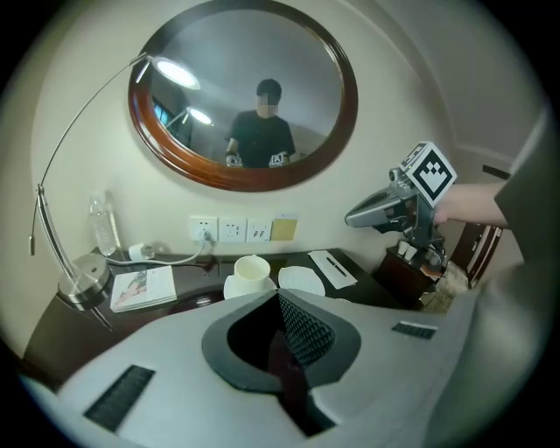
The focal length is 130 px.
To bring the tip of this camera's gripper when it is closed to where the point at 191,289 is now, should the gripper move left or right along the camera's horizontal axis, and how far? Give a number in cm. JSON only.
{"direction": "left", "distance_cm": 23.7}

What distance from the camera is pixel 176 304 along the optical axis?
0.243 m

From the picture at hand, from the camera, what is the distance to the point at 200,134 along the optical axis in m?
0.300

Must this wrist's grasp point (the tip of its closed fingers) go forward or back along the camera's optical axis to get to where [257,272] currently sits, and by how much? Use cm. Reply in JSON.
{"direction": "forward", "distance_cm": 20.4}

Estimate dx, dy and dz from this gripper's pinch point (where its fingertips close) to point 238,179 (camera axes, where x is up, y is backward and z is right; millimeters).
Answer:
(177, -262, -120)

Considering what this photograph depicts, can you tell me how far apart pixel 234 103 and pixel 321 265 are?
62.8 centimetres

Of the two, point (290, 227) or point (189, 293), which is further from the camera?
point (290, 227)

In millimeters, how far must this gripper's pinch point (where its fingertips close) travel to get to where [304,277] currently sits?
342

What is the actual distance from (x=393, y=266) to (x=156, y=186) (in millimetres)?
1527

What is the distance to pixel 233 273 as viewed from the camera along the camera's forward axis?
392mm

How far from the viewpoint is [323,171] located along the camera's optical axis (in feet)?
1.561

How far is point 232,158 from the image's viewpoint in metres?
0.353

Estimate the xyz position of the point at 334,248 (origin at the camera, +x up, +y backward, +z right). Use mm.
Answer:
(-144, -651, 304)

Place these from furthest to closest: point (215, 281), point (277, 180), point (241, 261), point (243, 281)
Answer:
point (277, 180) > point (215, 281) > point (241, 261) > point (243, 281)

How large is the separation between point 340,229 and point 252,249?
0.444 meters

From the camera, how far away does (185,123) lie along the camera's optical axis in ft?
0.897

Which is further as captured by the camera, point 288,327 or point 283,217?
point 283,217

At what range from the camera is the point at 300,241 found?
1.866 feet

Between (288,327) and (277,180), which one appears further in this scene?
(277,180)

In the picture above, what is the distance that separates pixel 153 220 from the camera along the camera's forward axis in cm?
34.1

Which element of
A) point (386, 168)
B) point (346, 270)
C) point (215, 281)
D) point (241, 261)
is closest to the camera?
point (241, 261)

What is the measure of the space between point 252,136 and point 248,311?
0.416 m

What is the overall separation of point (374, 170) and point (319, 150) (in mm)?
373

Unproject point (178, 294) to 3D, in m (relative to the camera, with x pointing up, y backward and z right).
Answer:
(-0.188, -0.269, -0.251)

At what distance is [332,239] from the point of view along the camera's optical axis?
0.635 metres

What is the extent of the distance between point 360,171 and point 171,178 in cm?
74.5

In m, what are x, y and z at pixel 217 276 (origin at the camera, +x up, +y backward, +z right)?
(-0.166, -0.367, -0.180)
